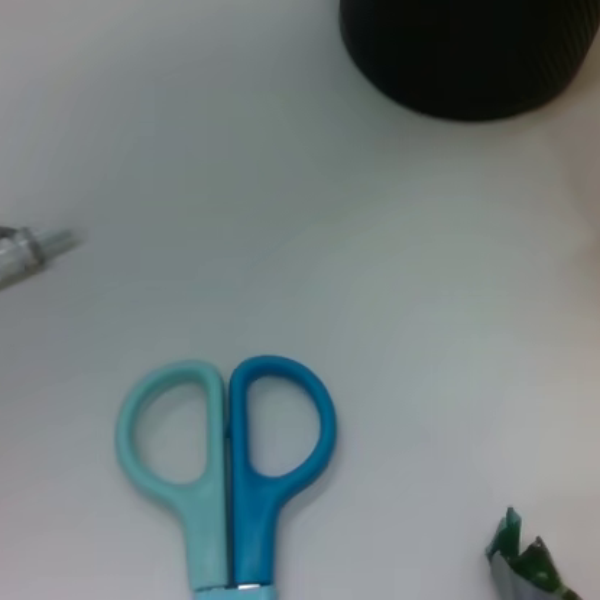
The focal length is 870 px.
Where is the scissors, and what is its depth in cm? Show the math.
Position in the image: (227, 512)
Endpoints: (129, 477), (317, 477)
Size in the image = 317 - 129 = 188 px
Real size ~ 4.4 cm
Depth = focal length * real size / size in the image = 870 * 4.4 / 188 = 20.4 cm
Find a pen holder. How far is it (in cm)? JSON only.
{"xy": [474, 6], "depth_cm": 22.5}
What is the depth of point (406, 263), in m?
0.243
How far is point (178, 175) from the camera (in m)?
0.252
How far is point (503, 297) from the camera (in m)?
0.240
